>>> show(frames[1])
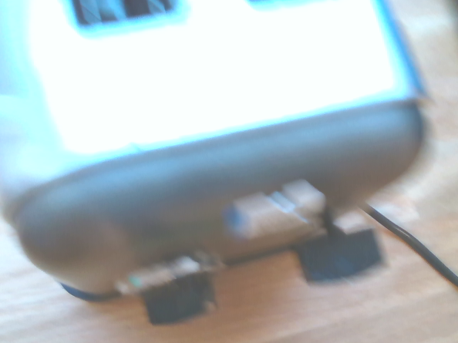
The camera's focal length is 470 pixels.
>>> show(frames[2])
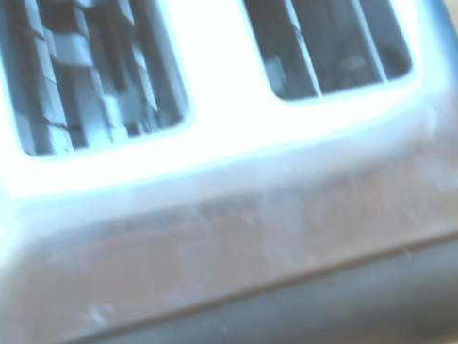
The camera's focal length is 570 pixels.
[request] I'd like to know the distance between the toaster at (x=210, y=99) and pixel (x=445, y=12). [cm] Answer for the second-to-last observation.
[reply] 32.4 centimetres
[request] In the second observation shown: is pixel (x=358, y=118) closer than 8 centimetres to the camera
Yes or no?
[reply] no
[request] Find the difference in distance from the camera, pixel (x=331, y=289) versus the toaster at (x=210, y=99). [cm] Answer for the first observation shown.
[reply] 16.5 centimetres
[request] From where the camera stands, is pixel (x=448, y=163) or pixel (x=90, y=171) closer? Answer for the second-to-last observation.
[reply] pixel (x=90, y=171)
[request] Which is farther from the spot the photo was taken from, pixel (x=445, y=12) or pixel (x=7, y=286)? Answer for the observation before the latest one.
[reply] pixel (x=445, y=12)
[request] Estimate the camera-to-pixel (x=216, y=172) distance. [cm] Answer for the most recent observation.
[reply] 12.6 centimetres
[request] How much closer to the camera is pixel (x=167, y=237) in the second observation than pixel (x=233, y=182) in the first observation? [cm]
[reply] 3.1 centimetres
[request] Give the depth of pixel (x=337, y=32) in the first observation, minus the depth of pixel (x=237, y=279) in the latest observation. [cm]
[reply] 3.7 centimetres
